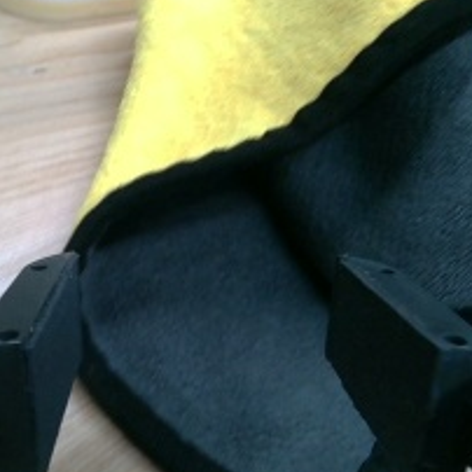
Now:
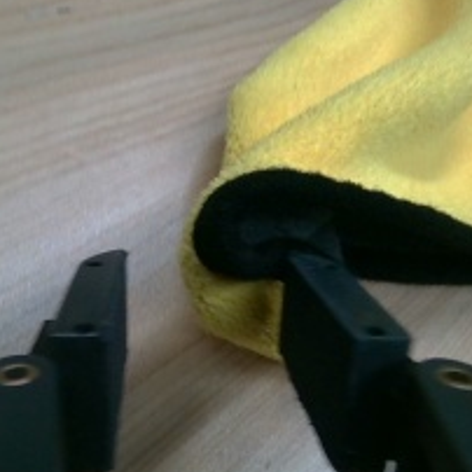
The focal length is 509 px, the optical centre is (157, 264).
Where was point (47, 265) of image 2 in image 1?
[12, 262]
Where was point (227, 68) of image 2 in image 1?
hidden
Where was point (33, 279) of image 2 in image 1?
out of view
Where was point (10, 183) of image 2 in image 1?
out of view
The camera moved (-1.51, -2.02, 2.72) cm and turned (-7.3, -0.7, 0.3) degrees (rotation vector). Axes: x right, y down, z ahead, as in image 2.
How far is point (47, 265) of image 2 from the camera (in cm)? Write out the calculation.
Same point in image 1: (12, 262)
Lens distortion: small
Without the rotation = (12, 262) rotated by (7.3, 0.7, -0.3) degrees = (17, 198)
Shift in y = 198 - 265 = -67 px
Pixels from centre = 198 - 264 = -66 px
Depth = (focal length * move down - pixels from centre * move ahead) / shift = (509 * (-2.02) - (-66) * 2.72) / (-67) = (-1028.18 - (-179.52)) / (-67) = -848.66 / (-67) = 12.7 cm
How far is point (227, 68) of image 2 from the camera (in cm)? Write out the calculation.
Same point in image 1: hidden, so can't triangulate
Depth by eye: about 18.4 cm
